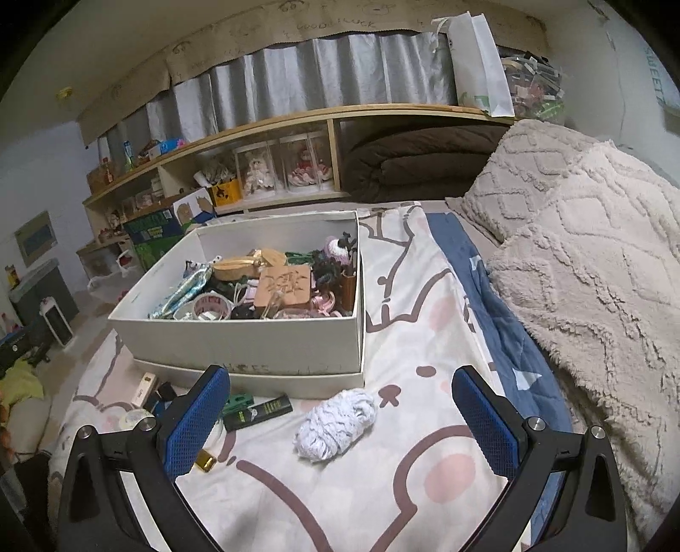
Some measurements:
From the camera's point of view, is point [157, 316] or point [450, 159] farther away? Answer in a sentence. As for point [450, 159] and point [157, 316], the farther away is point [450, 159].
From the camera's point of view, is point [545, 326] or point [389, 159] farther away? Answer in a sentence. As for point [389, 159] and point [545, 326], the farther away is point [389, 159].
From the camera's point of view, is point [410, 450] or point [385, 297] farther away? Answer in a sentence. As for point [385, 297] and point [410, 450], the farther away is point [385, 297].
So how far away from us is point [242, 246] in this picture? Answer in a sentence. The distance between the lens and point [242, 246] is 45.2 cm.
